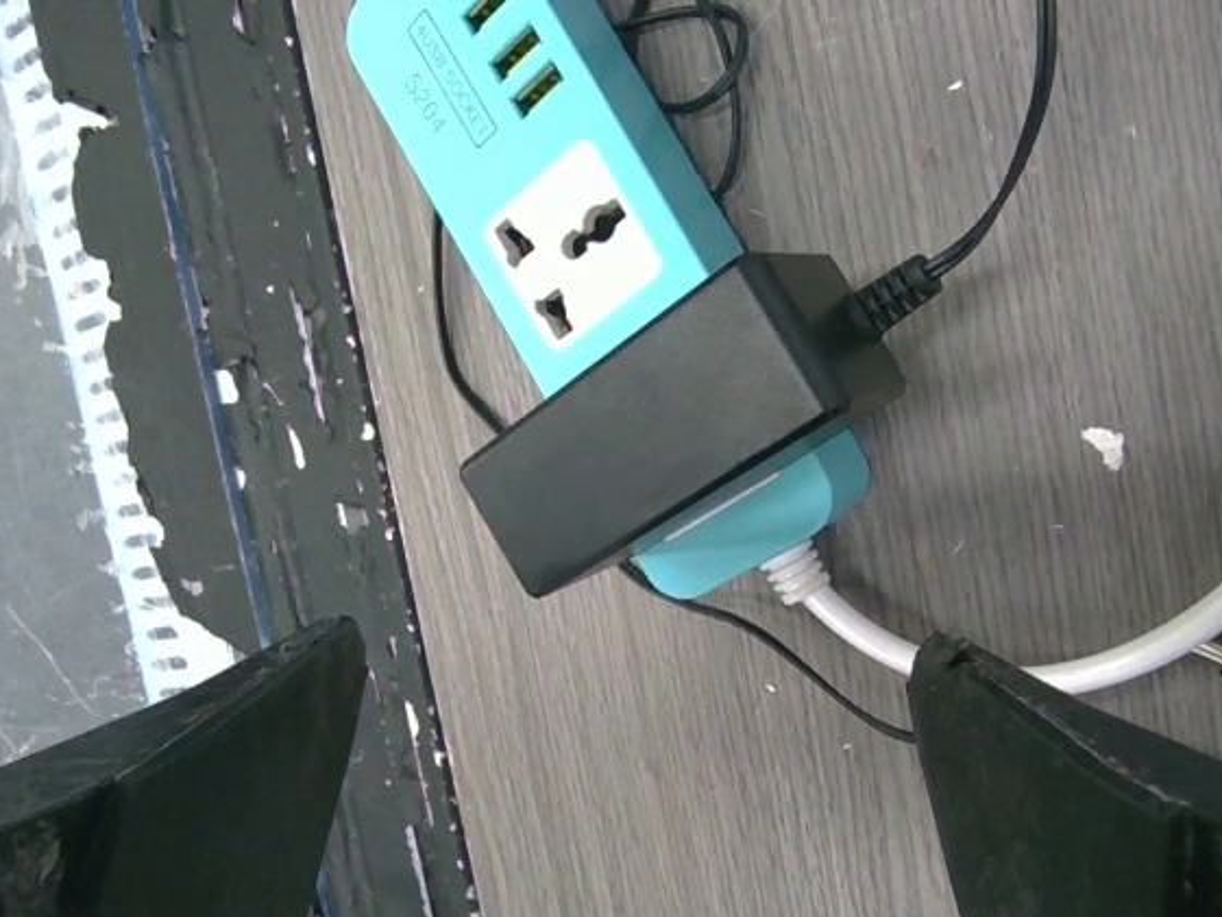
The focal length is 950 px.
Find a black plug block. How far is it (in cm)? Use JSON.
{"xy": [741, 380], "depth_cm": 14.8}
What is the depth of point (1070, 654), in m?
0.207
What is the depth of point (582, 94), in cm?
19.6
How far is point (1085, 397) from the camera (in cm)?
19.8
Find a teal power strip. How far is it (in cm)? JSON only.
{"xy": [576, 205], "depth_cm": 20.2}
